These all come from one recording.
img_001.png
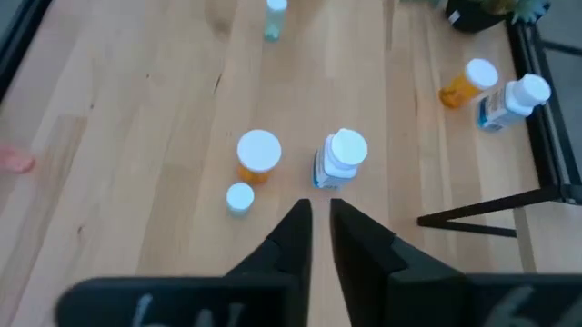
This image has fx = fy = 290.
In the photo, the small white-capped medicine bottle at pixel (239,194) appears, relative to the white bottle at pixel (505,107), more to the left.
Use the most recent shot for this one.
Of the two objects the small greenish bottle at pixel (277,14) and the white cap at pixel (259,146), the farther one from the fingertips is the small greenish bottle.
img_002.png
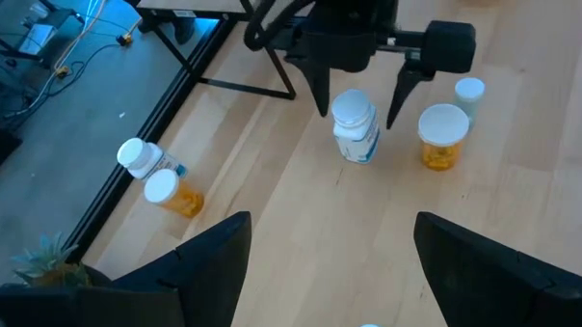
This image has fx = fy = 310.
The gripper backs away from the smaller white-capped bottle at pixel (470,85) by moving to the left.
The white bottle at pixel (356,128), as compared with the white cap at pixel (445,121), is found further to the left in the image.
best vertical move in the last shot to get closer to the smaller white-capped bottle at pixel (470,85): up
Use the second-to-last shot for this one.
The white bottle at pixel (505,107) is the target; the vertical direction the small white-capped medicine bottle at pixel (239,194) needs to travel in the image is up.
